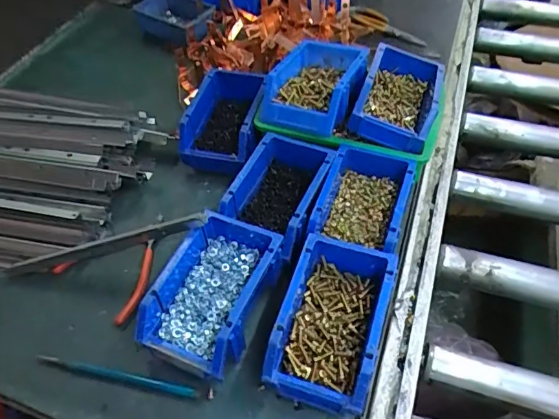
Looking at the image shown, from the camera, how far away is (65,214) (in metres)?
0.613

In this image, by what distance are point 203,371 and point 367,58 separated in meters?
0.461

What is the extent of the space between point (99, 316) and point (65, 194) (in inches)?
7.55

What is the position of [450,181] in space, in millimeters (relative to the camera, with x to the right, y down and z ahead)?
(252, -41, 694)

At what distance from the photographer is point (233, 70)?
2.480ft

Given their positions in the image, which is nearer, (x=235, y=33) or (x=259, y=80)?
(x=259, y=80)

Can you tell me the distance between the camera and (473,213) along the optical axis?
4.831ft

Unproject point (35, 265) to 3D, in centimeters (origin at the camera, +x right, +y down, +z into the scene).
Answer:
(-30.1, 6.9, 58.0)

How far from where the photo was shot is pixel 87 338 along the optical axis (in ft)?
1.736

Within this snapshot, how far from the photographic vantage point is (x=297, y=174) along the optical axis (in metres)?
0.653

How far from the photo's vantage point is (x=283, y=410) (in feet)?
1.552

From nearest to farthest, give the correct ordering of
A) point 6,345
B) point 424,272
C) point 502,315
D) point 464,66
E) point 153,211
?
point 6,345, point 424,272, point 153,211, point 464,66, point 502,315

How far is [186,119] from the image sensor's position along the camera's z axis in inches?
26.04

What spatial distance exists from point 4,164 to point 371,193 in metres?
0.503

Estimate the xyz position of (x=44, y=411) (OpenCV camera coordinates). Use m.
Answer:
(-0.238, 0.204, 0.476)

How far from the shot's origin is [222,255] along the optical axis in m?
0.557

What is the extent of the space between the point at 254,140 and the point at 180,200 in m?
0.142

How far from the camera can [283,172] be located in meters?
0.653

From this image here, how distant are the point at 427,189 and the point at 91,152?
1.582ft

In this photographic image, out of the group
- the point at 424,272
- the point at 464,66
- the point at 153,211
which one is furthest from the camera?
the point at 464,66

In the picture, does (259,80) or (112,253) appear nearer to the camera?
(112,253)

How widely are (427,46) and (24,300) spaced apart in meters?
0.776

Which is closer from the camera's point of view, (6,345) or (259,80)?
(6,345)
